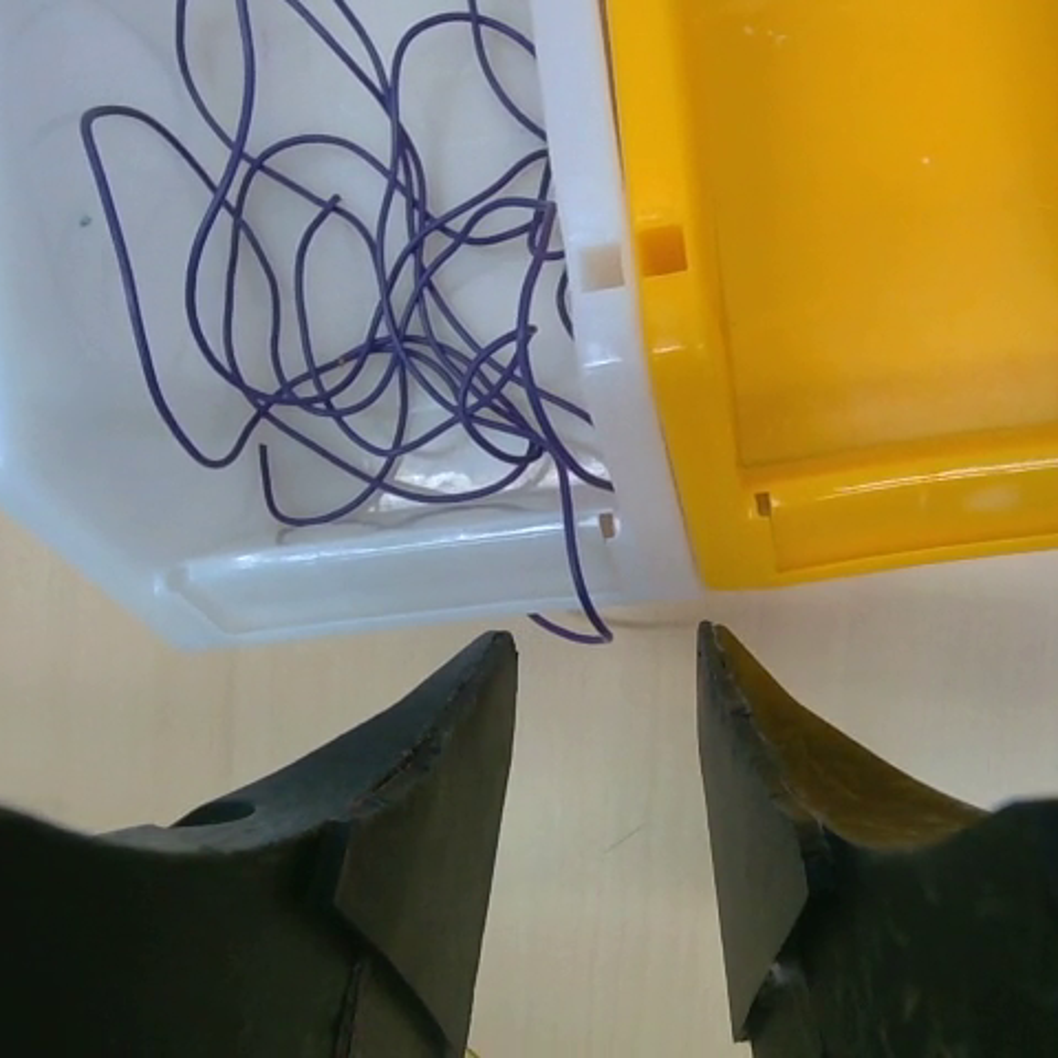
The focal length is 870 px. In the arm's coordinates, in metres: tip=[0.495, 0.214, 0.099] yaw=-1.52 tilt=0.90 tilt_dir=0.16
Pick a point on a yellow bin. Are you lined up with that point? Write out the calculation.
Yellow bin: pixel (990, 258)
Where the gripper would land, going straight down: (651, 618)
Error right in the image ≈ 0.080 m
Error up in the image ≈ 0.082 m
Image right, in the arm's axes = (cos(yaw), sin(yaw)) = (cos(-1.52), sin(-1.52)) = (0.051, -0.999)
Image up, in the arm's axes = (-sin(yaw), cos(yaw)) = (0.999, 0.051)
Move = error right · image right + error up · image up = 0.080 · (0.051, -0.999) + 0.082 · (0.999, 0.051) = (0.086, -0.076) m
New position = tip + move = (0.495, 0.214) + (0.086, -0.076) = (0.581, 0.138) m
Length of the move = √(0.086² + (-0.076)²) = 0.115 m
Lined up (within 0.02 m)? 0.115 ≥ 0.02, so no
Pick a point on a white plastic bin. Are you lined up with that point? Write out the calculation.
White plastic bin: pixel (60, 435)
Where the gripper would land, going straight down: (651, 618)
Error right in the image ≈ -0.102 m
Error up in the image ≈ 0.039 m
Image right, in the arm's axes = (cos(yaw), sin(yaw)) = (cos(-1.52), sin(-1.52)) = (0.051, -0.999)
Image up, in the arm's axes = (-sin(yaw), cos(yaw)) = (0.999, 0.051)
Move = error right · image right + error up · image up = -0.102 · (0.051, -0.999) + 0.039 · (0.999, 0.051) = (0.034, 0.104) m
New position = tip + move = (0.495, 0.214) + (0.034, 0.104) = (0.529, 0.318) m
Length of the move = √(0.034² + 0.104²) = 0.109 m
Lined up (within 0.02 m)? 0.109 ≥ 0.02, so no
